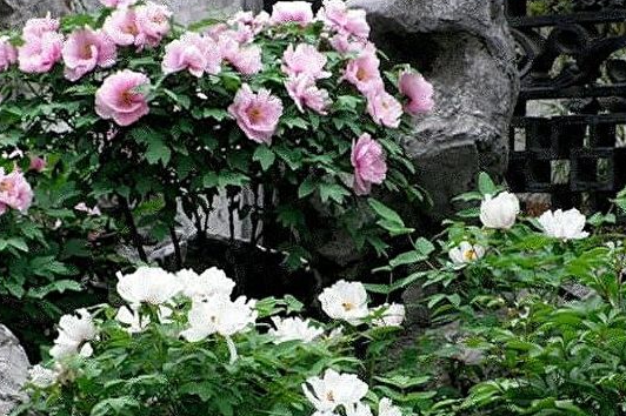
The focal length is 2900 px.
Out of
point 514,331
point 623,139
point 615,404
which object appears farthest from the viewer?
point 623,139

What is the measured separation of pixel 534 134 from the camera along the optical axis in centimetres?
1320

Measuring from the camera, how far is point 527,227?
27.0ft

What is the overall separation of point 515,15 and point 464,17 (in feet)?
12.0

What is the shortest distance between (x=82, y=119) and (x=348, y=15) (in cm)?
103

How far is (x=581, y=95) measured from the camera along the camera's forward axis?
13.0 m

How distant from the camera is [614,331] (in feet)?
21.1

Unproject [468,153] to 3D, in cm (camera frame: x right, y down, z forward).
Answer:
(52, -18, 970)

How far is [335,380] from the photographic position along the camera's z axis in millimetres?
6795

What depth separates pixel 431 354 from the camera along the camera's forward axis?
8.09 m

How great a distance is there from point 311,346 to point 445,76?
2880mm

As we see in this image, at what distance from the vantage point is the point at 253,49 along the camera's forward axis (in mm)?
8916

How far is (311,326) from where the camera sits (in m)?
7.94

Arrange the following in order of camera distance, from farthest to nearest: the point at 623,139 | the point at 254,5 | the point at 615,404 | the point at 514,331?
1. the point at 623,139
2. the point at 254,5
3. the point at 514,331
4. the point at 615,404

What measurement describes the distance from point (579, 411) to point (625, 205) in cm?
142

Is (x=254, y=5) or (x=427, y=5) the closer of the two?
(x=427, y=5)

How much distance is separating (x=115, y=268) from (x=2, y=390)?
2.29m

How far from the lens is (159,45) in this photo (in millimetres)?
8958

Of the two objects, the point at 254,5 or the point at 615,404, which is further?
the point at 254,5

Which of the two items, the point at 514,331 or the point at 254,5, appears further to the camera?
the point at 254,5

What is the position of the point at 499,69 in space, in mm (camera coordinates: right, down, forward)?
(646, -479, 10049)

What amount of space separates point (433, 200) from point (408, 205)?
9 centimetres

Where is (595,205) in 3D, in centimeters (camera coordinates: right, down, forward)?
(130, -1, 1330)
